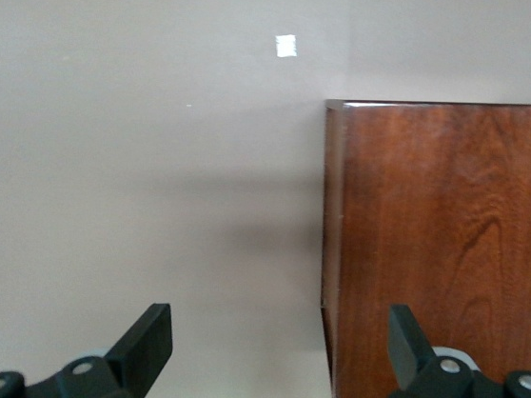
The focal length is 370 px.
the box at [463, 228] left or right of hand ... right
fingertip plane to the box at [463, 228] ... 8.1 in
